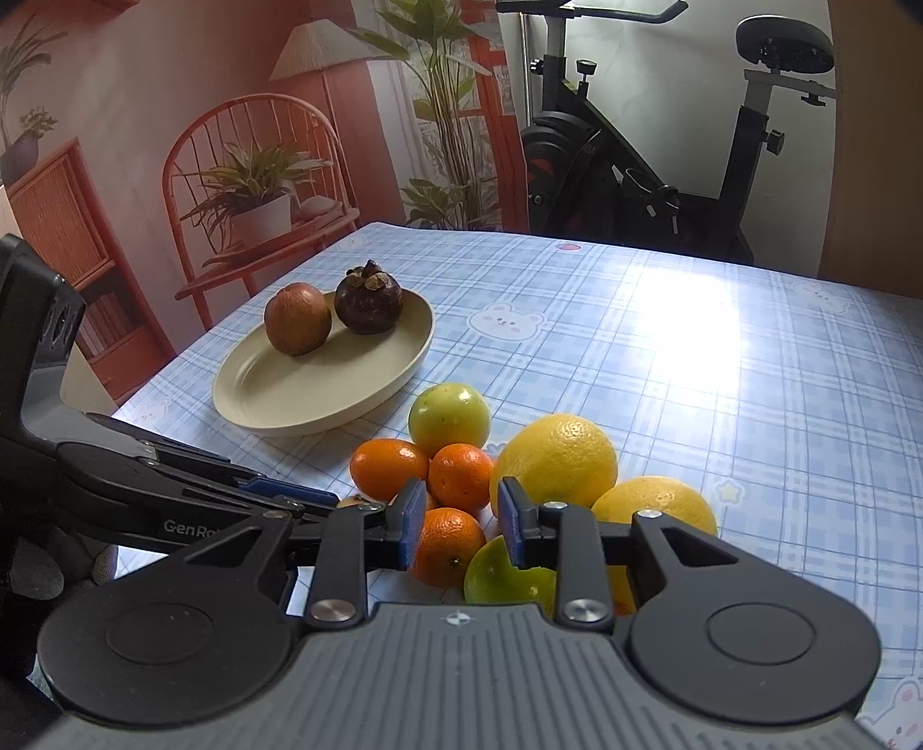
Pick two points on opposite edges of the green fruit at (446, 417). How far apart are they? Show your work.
Physical span ~ 4.6 cm
Edge pixels: (408, 425), (489, 410)
Span in the image = sqrt((489 - 408)**2 + (425 - 410)**2) = 82 px
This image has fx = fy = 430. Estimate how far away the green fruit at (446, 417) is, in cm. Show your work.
Depth = focal length * physical span / span in the image = 430 * 4.6 / 82 = 24.1 cm
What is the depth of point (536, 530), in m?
0.092
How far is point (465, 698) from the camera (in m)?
0.041
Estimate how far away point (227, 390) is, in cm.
32.7
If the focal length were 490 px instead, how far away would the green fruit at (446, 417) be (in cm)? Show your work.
Depth = focal length * physical span / span in the image = 490 * 4.6 / 82 = 27.5 cm
